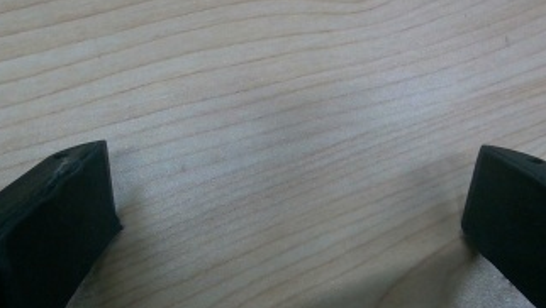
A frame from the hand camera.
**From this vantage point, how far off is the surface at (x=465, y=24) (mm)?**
The camera is 128 mm from the surface at (x=465, y=24).

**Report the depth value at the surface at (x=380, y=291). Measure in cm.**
9 cm from the camera.

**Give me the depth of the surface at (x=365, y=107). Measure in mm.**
Estimated at 113 mm.

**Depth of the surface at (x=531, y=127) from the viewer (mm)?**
I'd estimate 113 mm.

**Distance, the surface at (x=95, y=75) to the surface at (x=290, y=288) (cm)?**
Approximately 9 cm.

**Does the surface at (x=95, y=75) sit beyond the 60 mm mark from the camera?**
yes

